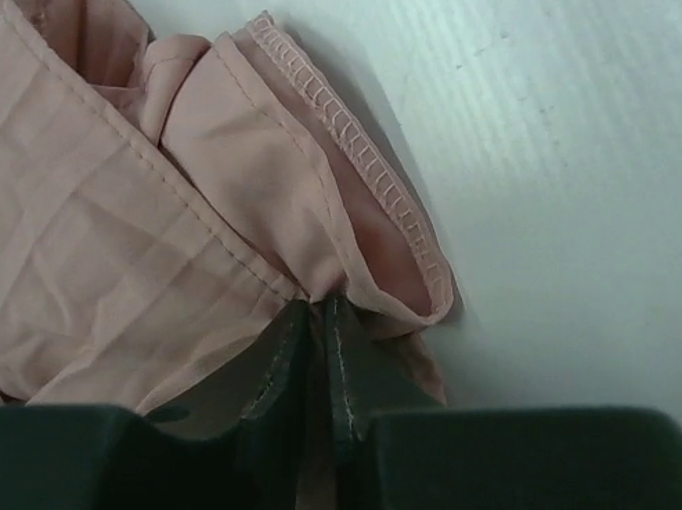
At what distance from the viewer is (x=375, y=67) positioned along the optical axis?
12.9 cm

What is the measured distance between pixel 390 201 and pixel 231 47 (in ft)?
0.185

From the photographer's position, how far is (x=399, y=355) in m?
0.129

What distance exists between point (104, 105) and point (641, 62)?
0.127m

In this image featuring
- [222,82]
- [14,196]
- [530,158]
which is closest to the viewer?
[530,158]

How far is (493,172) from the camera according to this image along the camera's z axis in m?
0.114

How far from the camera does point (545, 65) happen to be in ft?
0.340

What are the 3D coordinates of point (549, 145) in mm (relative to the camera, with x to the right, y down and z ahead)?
(41, -21, 106)

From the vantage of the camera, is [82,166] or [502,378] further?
[82,166]

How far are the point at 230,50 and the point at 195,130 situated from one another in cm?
2.2

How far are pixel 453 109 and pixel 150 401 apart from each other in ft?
0.339

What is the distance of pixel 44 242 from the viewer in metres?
0.154

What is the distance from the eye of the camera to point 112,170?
144 millimetres

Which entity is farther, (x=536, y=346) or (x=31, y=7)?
(x=31, y=7)

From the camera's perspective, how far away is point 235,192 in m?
0.133

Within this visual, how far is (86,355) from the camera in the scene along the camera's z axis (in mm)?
152

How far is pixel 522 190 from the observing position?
11.1 centimetres

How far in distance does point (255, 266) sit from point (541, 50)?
8.0cm

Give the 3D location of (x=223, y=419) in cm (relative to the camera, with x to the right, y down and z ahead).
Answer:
(-1.5, 2.2, 7.2)

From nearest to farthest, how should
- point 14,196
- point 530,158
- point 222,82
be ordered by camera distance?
1. point 530,158
2. point 222,82
3. point 14,196

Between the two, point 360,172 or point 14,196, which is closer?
point 360,172

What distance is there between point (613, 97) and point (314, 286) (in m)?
0.074

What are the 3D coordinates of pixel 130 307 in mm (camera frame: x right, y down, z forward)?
(-55, 14, 142)
